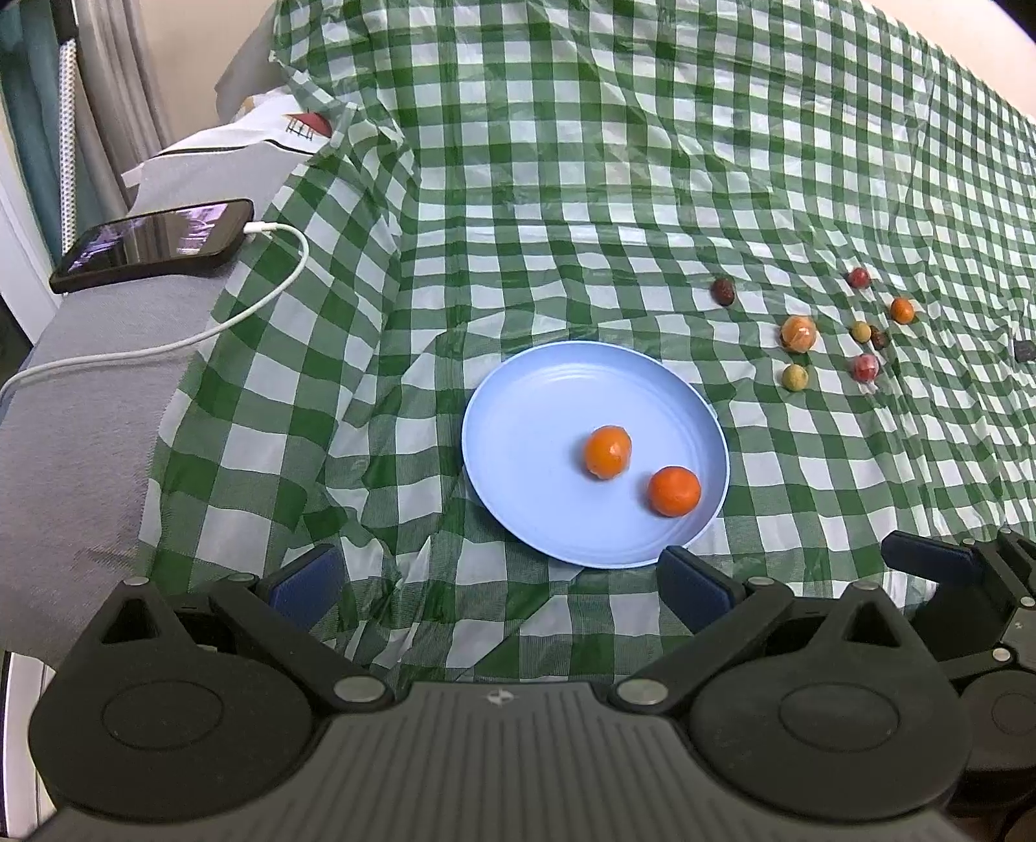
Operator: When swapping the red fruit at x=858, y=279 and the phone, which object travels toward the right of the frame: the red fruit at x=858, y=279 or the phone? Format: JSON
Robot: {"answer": "the phone"}
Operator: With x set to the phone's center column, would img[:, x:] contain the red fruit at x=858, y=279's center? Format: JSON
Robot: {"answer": "yes"}
